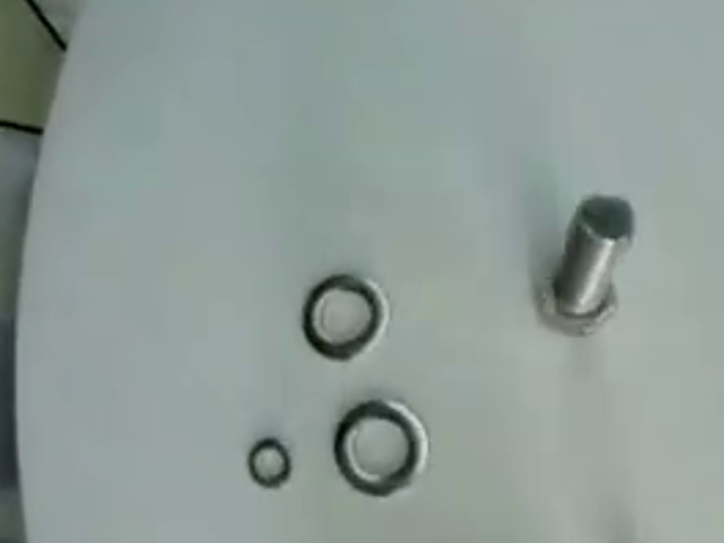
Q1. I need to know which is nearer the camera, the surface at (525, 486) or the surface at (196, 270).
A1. The surface at (525, 486).

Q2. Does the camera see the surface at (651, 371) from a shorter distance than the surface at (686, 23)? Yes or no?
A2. Yes.

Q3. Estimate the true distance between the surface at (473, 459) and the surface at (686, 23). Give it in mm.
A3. About 268 mm.

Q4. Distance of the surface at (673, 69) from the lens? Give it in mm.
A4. About 261 mm.

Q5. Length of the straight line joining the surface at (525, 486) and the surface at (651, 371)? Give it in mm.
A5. About 67 mm.

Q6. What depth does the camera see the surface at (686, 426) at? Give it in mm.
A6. About 189 mm.

